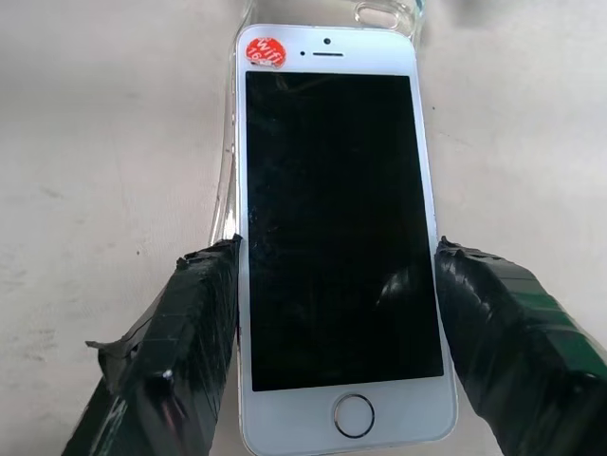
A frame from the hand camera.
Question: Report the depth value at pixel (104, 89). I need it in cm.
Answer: That's 10.7 cm.

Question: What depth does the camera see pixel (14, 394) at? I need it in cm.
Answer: It's about 9.2 cm away.

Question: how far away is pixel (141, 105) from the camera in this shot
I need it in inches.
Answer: The depth is 4.2 in.

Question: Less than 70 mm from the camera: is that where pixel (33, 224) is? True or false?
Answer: False.

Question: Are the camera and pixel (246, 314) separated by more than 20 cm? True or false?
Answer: False.

